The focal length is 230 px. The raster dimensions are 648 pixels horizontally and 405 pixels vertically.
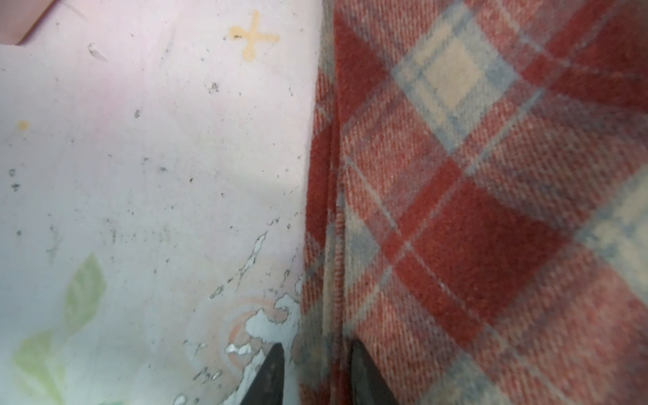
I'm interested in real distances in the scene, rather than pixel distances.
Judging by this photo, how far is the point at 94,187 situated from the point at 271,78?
91 millimetres

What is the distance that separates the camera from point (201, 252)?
0.332ft

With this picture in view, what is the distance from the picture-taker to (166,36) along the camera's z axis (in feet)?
0.346

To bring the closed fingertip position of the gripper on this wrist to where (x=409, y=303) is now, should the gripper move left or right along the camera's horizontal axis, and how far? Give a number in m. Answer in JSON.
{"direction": "right", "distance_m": 0.041}

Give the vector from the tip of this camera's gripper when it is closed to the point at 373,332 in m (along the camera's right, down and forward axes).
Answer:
(0.025, -0.005, 0.003)

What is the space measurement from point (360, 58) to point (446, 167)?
6.2 centimetres

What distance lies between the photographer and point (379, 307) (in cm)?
9.9

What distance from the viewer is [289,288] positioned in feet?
0.333

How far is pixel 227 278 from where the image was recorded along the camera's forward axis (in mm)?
101

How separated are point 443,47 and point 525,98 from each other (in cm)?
3.9

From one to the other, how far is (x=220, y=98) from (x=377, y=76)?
0.240 ft

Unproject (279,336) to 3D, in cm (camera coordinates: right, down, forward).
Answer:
(-1.6, 4.9, 10.0)

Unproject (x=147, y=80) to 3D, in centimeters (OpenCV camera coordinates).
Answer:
(-7.8, -5.9, 10.4)

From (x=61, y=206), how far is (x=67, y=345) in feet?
0.184

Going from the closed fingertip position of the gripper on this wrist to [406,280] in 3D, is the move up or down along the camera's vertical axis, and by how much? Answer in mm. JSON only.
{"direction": "up", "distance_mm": 25}

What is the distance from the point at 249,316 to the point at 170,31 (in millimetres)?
128

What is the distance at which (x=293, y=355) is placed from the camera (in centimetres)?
10.0

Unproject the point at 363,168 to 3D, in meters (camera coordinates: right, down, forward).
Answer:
(0.022, -0.021, 0.104)

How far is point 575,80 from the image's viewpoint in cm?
9.0

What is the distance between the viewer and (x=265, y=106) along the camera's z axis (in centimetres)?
10.6

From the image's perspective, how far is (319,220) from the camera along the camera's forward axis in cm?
10.4

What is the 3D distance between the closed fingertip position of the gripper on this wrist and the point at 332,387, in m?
0.017
